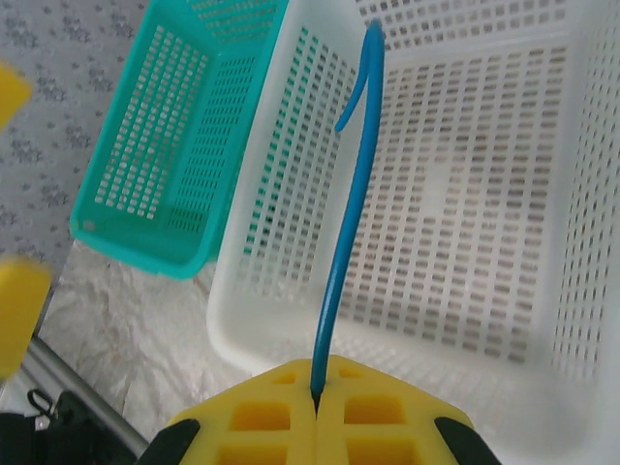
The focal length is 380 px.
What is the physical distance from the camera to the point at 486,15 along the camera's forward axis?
31.3cm

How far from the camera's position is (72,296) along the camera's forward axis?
61.9 cm

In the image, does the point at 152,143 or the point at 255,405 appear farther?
the point at 152,143

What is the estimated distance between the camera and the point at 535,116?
0.298 meters

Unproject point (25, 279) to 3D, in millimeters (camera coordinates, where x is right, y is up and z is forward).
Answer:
(-90, -15, 119)

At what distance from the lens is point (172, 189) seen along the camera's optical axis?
53.4 cm

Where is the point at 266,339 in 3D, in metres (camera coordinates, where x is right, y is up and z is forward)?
(-0.035, -0.083, 0.296)

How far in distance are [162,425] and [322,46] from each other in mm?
453

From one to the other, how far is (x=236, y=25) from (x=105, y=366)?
500 mm

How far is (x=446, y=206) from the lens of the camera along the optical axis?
320 mm

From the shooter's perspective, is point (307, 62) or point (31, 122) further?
point (31, 122)

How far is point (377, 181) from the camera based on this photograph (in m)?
0.361

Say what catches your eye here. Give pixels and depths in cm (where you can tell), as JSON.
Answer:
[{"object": "thin bright blue cable", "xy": [341, 252]}, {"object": "white perforated plastic basket", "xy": [242, 321], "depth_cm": 30.4}]

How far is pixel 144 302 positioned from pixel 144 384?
4.13 inches

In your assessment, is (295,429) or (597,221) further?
(597,221)

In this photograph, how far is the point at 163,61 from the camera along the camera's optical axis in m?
0.510

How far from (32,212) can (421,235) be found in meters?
0.678

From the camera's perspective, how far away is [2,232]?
2.074 ft
